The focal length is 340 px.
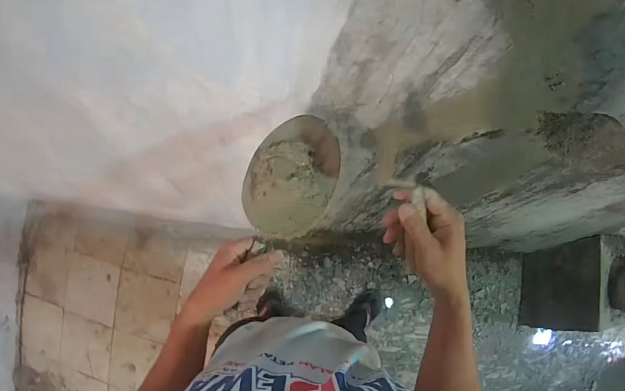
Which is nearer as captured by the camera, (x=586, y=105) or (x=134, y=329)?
(x=586, y=105)

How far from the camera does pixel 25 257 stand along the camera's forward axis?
1.270 metres

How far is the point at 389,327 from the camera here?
1460 mm

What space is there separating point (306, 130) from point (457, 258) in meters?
0.254

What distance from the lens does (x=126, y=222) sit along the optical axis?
1.421 m

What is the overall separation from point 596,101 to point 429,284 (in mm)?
358

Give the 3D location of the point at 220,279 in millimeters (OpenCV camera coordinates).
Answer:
(-113, 102, 401)

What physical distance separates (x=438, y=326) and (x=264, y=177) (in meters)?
0.292

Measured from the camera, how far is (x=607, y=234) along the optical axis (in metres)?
1.065

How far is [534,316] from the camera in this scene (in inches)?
53.10

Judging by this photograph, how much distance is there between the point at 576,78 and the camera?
310 mm

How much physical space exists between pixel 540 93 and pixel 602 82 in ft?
0.313

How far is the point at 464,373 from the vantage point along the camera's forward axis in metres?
0.368

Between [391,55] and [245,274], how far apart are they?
31.2cm

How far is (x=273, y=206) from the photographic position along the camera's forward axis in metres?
0.401

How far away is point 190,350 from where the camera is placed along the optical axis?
39.2 centimetres

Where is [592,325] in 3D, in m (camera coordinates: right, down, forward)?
(1.238, 0.553, 1.036)

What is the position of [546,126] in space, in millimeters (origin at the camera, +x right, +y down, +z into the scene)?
(378, -115, 449)

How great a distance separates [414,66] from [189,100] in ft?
1.068
